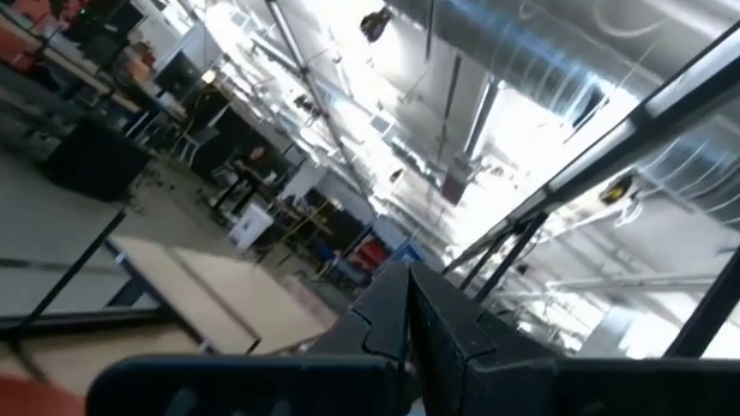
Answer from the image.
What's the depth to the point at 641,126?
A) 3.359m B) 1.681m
B) 1.681m
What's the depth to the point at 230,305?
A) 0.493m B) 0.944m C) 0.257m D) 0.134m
A) 0.493m
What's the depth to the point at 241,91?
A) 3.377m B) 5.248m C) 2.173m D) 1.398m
B) 5.248m
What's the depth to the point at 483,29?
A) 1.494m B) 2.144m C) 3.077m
B) 2.144m
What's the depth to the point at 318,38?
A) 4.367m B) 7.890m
A) 4.367m
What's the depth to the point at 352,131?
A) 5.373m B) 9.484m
A) 5.373m
